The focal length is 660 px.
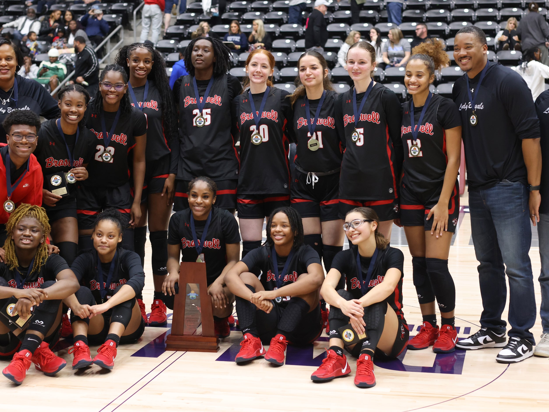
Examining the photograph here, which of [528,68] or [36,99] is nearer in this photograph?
[36,99]

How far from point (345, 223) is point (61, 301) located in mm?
1640

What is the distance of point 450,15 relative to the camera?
12.3 m

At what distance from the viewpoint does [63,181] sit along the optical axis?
12.9ft

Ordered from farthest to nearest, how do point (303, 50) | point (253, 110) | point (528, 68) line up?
point (303, 50) → point (528, 68) → point (253, 110)

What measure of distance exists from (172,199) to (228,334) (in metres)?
0.99

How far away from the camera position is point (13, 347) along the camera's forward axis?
12.0 feet

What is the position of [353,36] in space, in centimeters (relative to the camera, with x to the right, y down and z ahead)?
(123, -263, 1028)

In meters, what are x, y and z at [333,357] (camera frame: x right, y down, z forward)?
(0.30, 0.79, 3.44)

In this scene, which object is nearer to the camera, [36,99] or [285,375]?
[285,375]

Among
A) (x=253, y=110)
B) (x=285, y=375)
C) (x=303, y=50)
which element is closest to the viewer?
(x=285, y=375)

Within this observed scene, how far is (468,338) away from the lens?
399cm

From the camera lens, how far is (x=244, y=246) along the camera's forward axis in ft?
14.1

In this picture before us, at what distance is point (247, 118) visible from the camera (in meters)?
4.15

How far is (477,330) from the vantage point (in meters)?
4.30

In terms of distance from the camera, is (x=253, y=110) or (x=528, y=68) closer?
(x=253, y=110)

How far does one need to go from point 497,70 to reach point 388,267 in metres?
1.24

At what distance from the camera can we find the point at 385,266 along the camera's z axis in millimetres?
3696

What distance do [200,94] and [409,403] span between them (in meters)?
2.33

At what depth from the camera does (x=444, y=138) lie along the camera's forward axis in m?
3.76

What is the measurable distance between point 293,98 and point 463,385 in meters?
1.95

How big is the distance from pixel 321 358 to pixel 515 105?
5.77ft

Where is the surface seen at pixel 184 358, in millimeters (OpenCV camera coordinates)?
(-518, 880, 3775)
